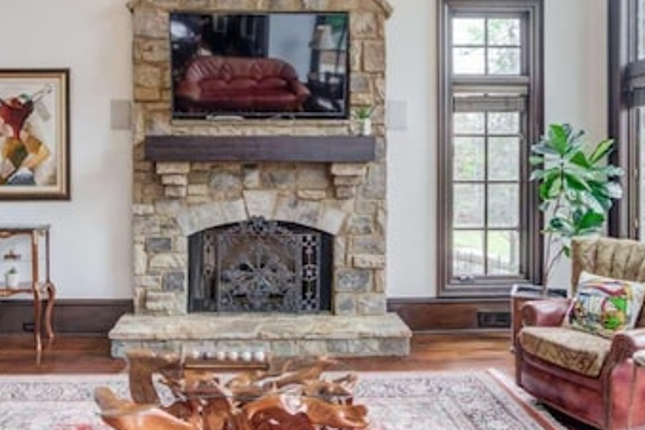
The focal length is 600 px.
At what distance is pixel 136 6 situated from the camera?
482cm

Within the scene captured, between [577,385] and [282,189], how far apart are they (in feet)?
8.64

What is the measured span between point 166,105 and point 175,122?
17 centimetres

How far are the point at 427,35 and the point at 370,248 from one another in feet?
6.25

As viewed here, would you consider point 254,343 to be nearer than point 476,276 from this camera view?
Yes

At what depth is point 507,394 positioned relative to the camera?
156 inches

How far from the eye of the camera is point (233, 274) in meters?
5.11

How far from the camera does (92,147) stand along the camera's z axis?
16.4 feet

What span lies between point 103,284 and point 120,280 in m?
0.15

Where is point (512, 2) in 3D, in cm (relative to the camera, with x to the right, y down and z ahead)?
(165, -186, 519)

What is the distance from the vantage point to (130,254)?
5.11 meters

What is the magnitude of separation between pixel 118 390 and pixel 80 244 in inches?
64.2

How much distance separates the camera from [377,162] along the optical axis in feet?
16.8

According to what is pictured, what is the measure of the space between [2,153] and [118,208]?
1.09m

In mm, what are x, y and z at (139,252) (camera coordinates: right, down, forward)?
(-1537, 302, 5000)

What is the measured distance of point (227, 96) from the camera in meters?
4.88

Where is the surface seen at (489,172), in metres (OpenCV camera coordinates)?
(1.46, -0.39, 5.36)

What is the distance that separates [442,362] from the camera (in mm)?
4617

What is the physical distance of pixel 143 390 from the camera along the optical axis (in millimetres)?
2880
